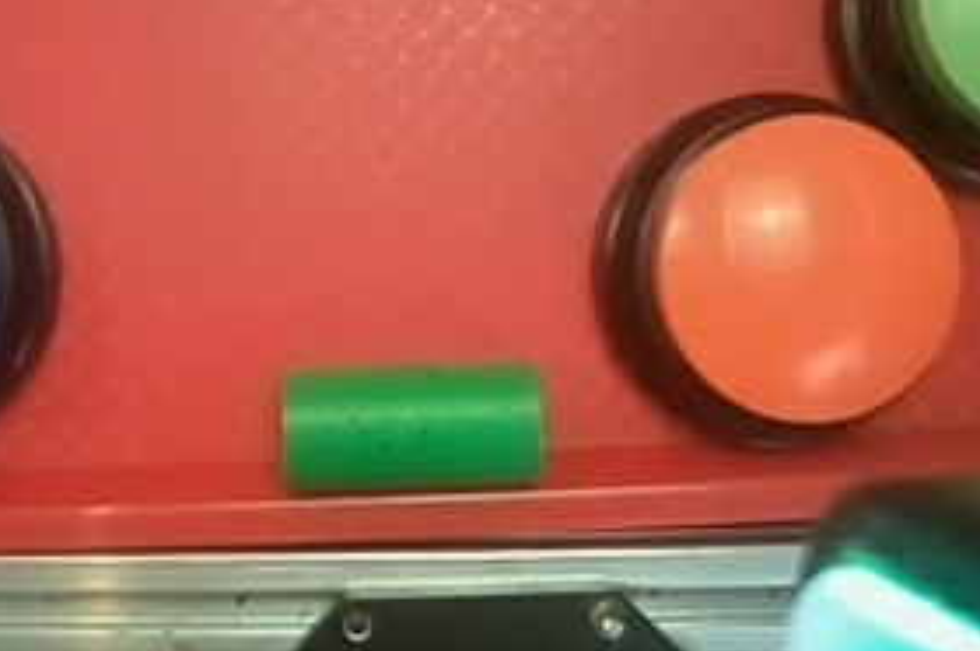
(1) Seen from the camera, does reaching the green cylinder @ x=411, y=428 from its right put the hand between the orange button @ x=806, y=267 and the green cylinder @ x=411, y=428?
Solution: yes
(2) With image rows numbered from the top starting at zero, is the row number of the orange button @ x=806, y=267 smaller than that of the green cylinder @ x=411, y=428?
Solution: yes
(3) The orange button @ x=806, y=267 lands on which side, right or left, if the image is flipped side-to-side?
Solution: left
